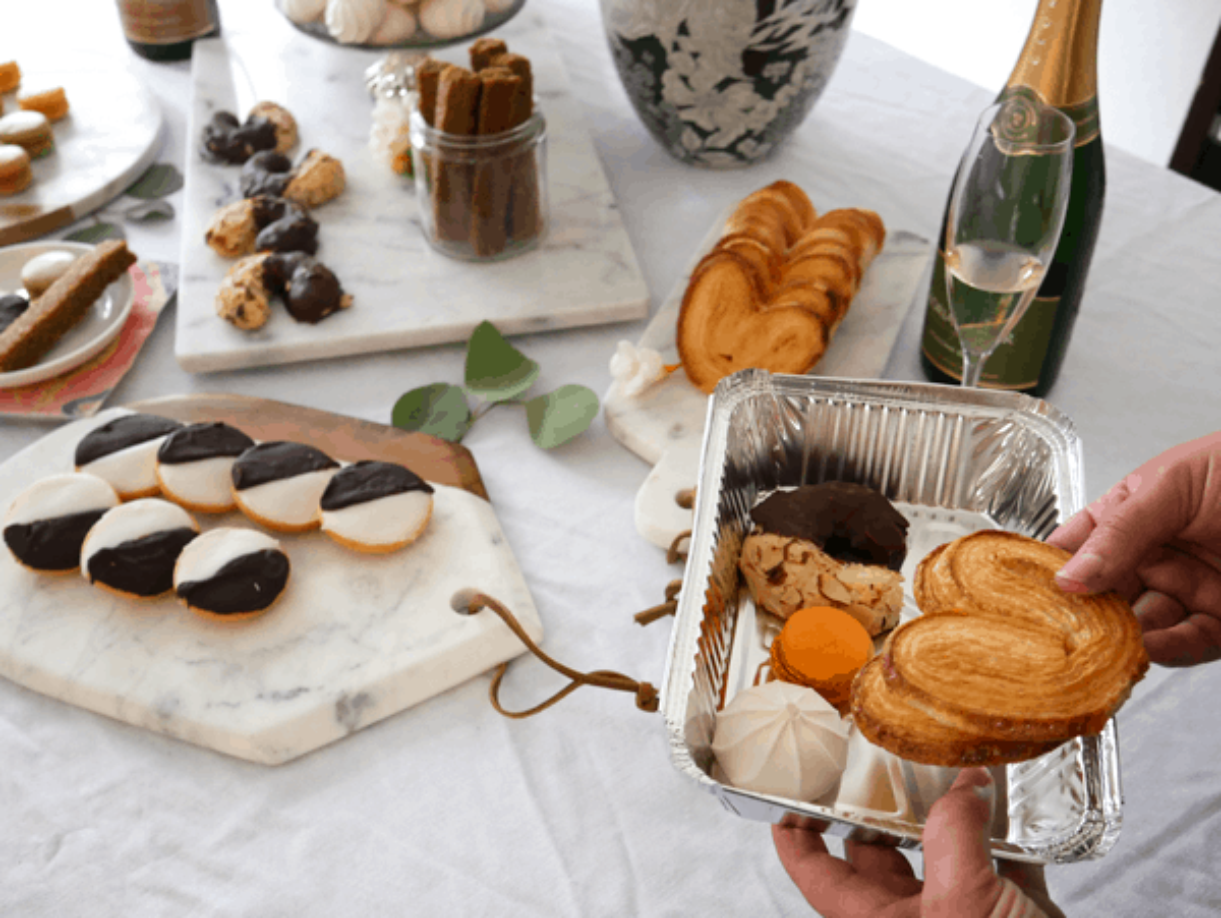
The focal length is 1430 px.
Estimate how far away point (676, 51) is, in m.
0.885
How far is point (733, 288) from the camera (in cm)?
79.1
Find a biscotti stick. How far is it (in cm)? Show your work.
Pixel: (491, 165)
Edge pixels: (485, 257), (499, 68)
Size in pixels = sqrt((499 - 485)**2 + (257 - 68)**2) = 190 px
Actual size ~ 11.5 cm
Depth = focal length * actual size / size in pixels = 1430 * 11.5 / 190 = 86.6 cm
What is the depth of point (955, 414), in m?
0.699
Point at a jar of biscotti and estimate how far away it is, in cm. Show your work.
Pixel: (479, 165)
Edge pixels: (460, 68), (493, 259)
Size in pixels = sqrt((493 - 460)**2 + (259 - 68)**2) = 194 px
Actual size ~ 11.7 cm
Depth = focal length * actual size / size in pixels = 1430 * 11.7 / 194 = 86.2 cm
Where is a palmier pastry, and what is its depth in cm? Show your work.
Pixel: (998, 658)
Edge pixels: (853, 707), (1132, 613)
Size in pixels = sqrt((1132 - 853)**2 + (707 - 613)**2) = 294 px
Actual size ~ 11.4 cm
Depth = focal length * actual size / size in pixels = 1430 * 11.4 / 294 = 55.4 cm
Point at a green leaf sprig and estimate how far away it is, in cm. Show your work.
Pixel: (495, 389)
Edge pixels: (401, 395), (597, 399)
Size in pixels = sqrt((597 - 401)**2 + (399 - 395)**2) = 196 px
Actual size ~ 11.1 cm
Depth = focal length * actual size / size in pixels = 1430 * 11.1 / 196 = 81.0 cm
